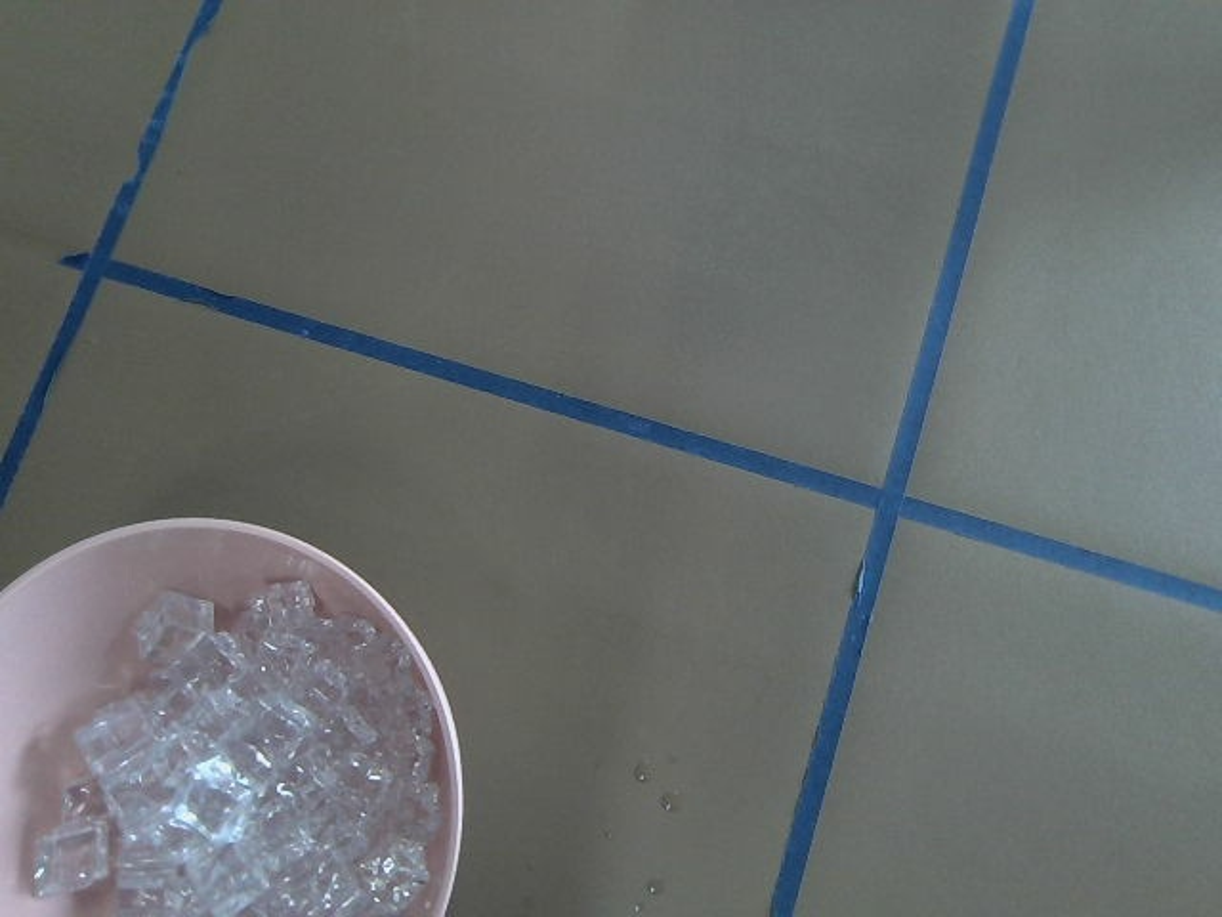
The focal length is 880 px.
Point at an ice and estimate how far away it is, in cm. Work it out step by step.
Pixel: (69, 854)
Edges: (35, 858), (105, 858)
Size in the image = 105 − 35 = 70 px
Physical size ≈ 2.9 cm
Depth = focal length × physical size ÷ size in the image = 880 × 2.9 ÷ 70 = 36.5 cm
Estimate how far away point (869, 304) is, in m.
0.424
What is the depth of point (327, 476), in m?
0.417
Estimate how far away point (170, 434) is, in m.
0.423
